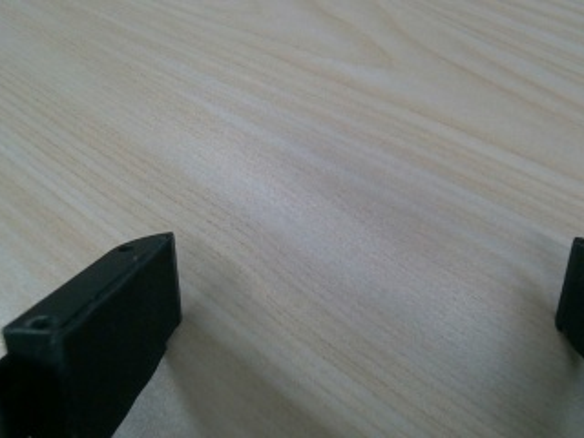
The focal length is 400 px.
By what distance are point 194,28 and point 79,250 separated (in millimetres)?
91

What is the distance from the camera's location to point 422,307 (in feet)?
0.320

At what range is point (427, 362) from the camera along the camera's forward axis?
0.301ft

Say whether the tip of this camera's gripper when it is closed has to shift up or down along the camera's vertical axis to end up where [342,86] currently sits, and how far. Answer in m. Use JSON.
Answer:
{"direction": "up", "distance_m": 0.051}

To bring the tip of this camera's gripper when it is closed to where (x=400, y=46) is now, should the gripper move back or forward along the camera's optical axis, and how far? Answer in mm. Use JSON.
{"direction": "forward", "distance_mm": 29}

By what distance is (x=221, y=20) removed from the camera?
0.152 meters

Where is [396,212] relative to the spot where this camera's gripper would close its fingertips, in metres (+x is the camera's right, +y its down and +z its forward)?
(0.011, -0.008, -0.001)

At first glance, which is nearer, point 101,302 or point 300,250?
point 101,302

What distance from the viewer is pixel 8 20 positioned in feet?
0.526

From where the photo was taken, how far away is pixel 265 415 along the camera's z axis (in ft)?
0.296

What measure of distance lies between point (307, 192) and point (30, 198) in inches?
3.18

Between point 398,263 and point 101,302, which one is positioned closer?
point 101,302

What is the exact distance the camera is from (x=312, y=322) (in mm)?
99

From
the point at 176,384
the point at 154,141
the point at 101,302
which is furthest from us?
the point at 154,141

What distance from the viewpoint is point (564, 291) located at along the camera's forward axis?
3.17 inches

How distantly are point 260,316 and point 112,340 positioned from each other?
0.042 metres

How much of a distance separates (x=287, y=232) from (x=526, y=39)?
11.5cm

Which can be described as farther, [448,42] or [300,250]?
[448,42]

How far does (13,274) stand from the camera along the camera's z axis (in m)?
0.111

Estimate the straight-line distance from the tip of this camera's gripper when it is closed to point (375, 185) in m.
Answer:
0.018

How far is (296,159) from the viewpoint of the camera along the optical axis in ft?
0.396

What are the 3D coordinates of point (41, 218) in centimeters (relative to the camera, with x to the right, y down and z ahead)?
(-7.1, 0.0, 11.9)

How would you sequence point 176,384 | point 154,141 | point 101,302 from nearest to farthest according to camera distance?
point 101,302 < point 176,384 < point 154,141

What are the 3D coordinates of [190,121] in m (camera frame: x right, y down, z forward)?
(-0.032, -0.031, 0.131)

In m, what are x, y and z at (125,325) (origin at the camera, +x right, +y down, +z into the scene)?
(-0.027, 0.017, 0.067)

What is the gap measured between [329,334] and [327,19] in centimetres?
11.6

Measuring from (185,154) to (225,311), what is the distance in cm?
5.1
